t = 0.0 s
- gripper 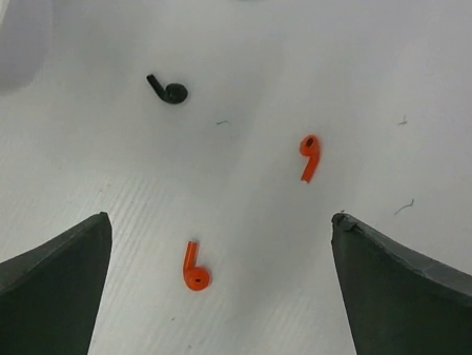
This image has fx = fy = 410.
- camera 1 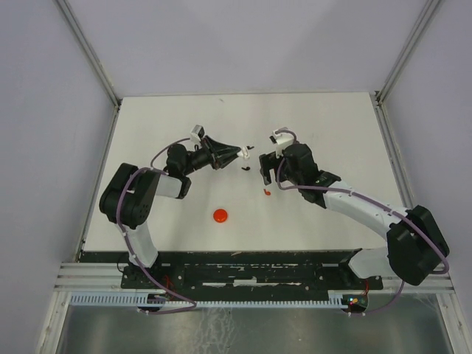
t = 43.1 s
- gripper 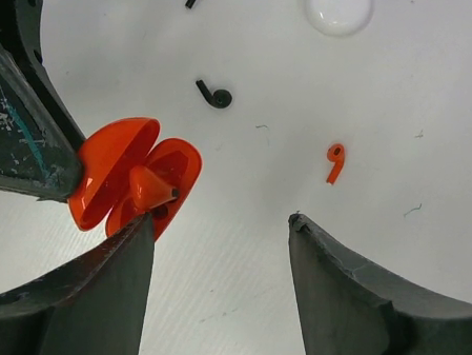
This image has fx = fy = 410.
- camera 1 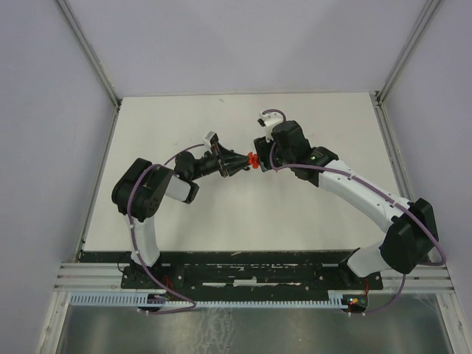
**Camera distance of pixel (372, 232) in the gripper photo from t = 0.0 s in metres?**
0.123

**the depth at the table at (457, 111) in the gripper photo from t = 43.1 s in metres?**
0.327

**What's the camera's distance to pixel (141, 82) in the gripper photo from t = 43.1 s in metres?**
0.334

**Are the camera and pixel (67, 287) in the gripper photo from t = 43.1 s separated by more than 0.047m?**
Yes

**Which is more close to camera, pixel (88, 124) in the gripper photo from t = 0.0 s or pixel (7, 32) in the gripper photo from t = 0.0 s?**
pixel (7, 32) in the gripper photo from t = 0.0 s

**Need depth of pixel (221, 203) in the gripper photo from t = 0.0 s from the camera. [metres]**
0.280

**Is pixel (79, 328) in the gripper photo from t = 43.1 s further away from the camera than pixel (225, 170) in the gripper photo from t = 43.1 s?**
No

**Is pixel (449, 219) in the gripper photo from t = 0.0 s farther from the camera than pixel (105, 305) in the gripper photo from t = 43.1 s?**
Yes

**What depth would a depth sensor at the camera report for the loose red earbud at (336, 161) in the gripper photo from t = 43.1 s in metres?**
0.324

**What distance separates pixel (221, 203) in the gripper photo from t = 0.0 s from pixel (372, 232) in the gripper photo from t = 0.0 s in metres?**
0.165

